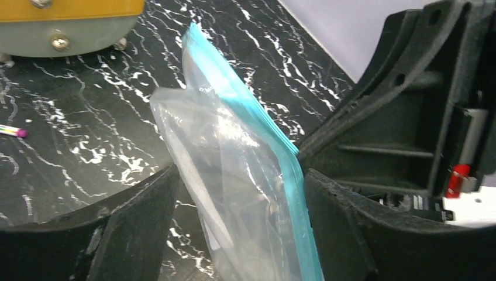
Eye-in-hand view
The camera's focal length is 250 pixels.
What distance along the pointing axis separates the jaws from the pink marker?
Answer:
~0.138 meters
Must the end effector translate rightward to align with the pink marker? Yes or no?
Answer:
no
